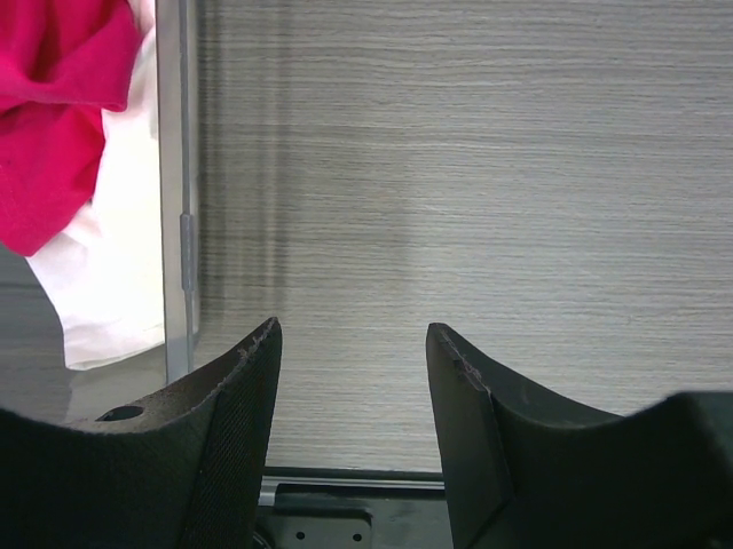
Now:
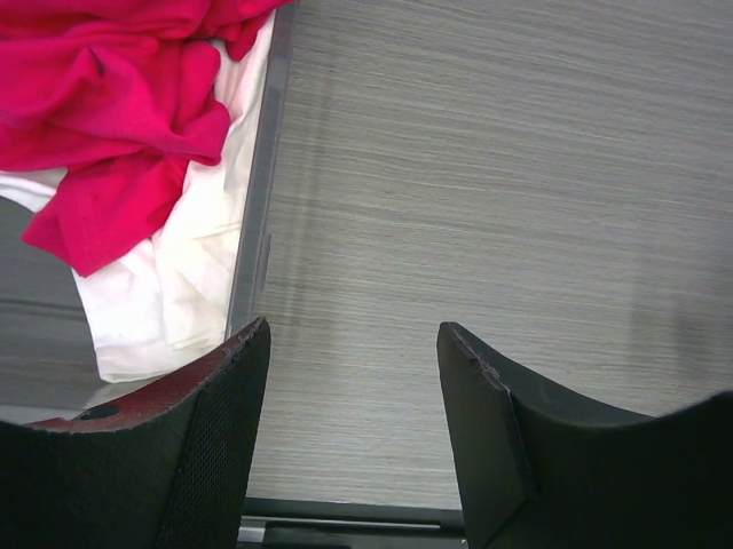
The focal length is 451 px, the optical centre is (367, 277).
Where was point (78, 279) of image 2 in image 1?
[25, 257]
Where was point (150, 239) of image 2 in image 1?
[91, 203]
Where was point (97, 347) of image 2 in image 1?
[66, 328]
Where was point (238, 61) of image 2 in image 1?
out of view
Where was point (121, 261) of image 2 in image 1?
[65, 233]
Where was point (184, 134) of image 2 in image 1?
[52, 80]
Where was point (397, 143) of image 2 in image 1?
[392, 27]
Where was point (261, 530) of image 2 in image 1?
[271, 494]
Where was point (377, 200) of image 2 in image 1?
[368, 116]
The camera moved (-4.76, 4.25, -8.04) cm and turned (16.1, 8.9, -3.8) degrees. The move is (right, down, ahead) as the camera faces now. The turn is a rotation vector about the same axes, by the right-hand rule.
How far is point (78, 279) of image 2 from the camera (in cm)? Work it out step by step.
Match in image 1: (25, 257)
Lens distortion: small
With the camera's turn undone = (25, 257) rotated by (-16.1, -8.9, 3.8) degrees = (-113, 363)
Disparity in x = -113 - 78 = -191 px
Pixels from centre = -113 - 367 = -480 px
Depth = (focal length * move right - pixels from centre * move ahead) / disparity = (451 * (-4.76) - (-480) * (-8.04)) / (-191) = (-2146.76 - 3859.2) / (-191) = -6005.96 / (-191) = 31.4 cm
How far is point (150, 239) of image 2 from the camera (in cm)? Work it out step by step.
Match in image 1: (91, 203)
Lens distortion: small
With the camera's turn undone = (91, 203) rotated by (-16.1, -8.9, 3.8) degrees = (-10, 307)
Disparity in x = -10 - 150 = -160 px
Pixels from centre = -10 - 367 = -377 px
Depth = (focal length * move right - pixels from centre * move ahead) / disparity = (451 * (-4.76) - (-377) * (-8.04)) / (-160) = (-2146.76 - 3031.08) / (-160) = -5177.84 / (-160) = 32.4 cm
